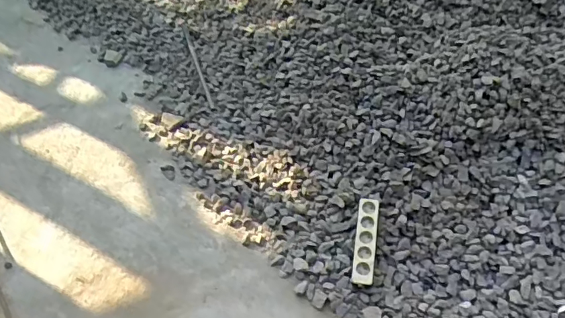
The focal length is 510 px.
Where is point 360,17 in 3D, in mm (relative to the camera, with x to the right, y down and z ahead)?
(260, -476, 1716)

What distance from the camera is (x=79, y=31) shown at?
2289 millimetres

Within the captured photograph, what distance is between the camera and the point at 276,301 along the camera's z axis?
1405 mm

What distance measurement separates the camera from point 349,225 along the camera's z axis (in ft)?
5.094

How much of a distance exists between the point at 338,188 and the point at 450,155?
353 mm

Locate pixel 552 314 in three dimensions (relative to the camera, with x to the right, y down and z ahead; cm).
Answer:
(75.6, 43.5, 143.0)

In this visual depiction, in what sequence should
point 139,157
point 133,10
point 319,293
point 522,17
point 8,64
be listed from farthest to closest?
point 133,10 > point 8,64 > point 139,157 > point 522,17 > point 319,293

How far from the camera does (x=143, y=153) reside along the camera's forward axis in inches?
70.88

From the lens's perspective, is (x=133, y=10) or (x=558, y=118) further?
(x=133, y=10)

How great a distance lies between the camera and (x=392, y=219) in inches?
60.50

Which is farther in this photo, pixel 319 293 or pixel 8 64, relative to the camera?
pixel 8 64

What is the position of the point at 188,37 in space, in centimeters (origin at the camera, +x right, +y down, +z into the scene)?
(-40.0, -51.7, 217.1)

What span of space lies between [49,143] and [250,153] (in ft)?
2.343

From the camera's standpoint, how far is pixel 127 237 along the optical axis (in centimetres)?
157.0

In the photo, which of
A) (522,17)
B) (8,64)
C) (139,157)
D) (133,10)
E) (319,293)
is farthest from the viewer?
(133,10)

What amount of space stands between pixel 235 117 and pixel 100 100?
543mm

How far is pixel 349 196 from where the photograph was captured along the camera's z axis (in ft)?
5.171

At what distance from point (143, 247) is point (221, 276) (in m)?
0.258

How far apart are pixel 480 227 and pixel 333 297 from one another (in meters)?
0.498

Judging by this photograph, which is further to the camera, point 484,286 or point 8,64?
point 8,64

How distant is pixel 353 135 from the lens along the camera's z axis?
1.612m

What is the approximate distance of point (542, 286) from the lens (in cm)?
147.2

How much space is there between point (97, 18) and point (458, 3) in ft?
5.136
